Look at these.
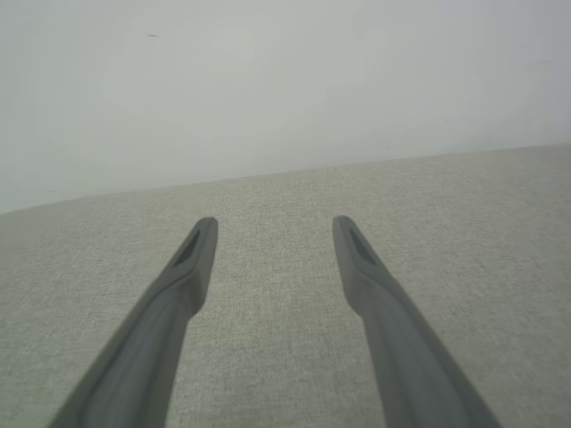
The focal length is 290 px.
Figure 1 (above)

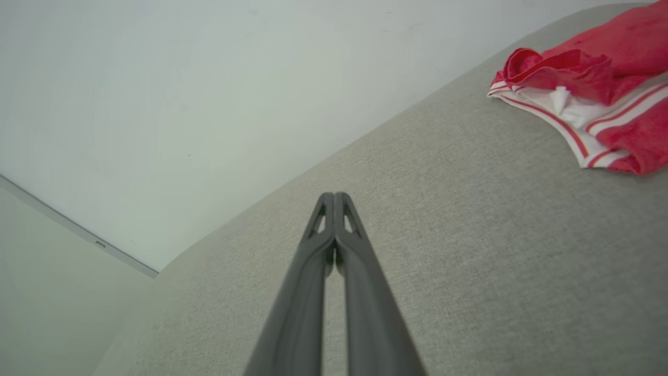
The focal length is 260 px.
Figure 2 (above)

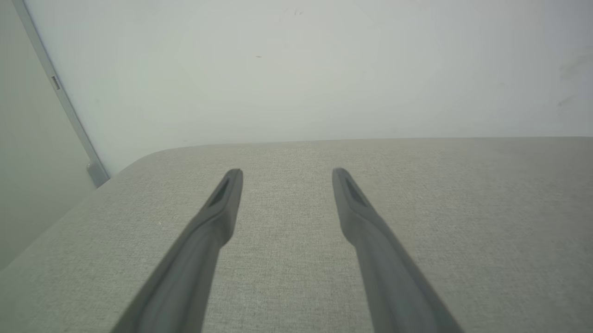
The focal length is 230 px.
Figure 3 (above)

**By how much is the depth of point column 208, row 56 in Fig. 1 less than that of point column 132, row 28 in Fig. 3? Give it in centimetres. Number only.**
13.2

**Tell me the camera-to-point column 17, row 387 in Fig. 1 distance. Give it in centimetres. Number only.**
15.2

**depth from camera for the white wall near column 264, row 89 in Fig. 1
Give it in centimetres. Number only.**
46.5

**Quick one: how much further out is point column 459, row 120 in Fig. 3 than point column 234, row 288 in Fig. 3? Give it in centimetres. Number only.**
43.0

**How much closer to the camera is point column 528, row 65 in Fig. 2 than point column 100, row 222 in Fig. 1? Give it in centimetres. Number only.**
6.2

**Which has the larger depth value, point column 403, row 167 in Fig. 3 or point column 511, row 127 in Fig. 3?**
point column 511, row 127 in Fig. 3

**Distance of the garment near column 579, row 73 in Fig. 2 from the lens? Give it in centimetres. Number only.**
17.4

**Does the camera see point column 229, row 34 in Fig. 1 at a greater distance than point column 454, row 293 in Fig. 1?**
yes

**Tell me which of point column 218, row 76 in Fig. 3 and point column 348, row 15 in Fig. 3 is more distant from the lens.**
point column 218, row 76 in Fig. 3

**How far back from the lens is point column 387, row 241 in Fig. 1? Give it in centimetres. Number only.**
21.9

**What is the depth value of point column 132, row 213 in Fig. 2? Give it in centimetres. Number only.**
87.6

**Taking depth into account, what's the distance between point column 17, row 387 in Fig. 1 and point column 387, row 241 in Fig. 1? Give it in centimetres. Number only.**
24.2

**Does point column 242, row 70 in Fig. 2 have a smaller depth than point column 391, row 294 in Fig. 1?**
no

